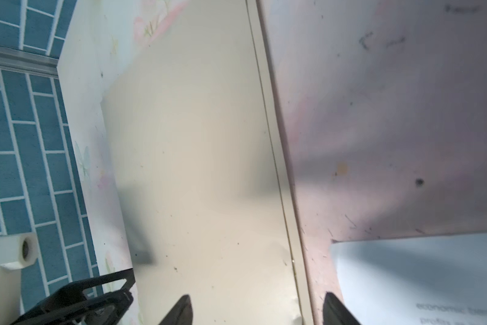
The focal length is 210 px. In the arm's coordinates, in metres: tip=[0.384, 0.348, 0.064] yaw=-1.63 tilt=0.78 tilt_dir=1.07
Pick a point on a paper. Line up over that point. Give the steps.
Paper: pixel (443, 298)
Where the gripper would land: (300, 261)
Gap right in the picture ≈ 0.066 m
Gap up in the picture ≈ 0.006 m (measured in the arm's xy plane; from this camera angle, the point appears below the landing spot)
Picture right, in the arm's axes = (cos(yaw), sin(yaw)) = (cos(-1.63), sin(-1.63)) = (-0.059, -0.998)
Picture up, in the arm's axes = (-sin(yaw), cos(yaw)) = (0.998, -0.059)
Move = gap right × picture right + gap up × picture up = 0.066 × (-0.059, -0.998) + 0.006 × (0.998, -0.059) = (0.002, -0.066) m
Goal = tip + move = (0.384, 0.348) + (0.002, -0.066) = (0.386, 0.282) m
Length of the move = √(0.002² + (-0.066)²) = 0.066 m
Lined up before moving (within 0.02 m)? 0.066 ≥ 0.02, so no
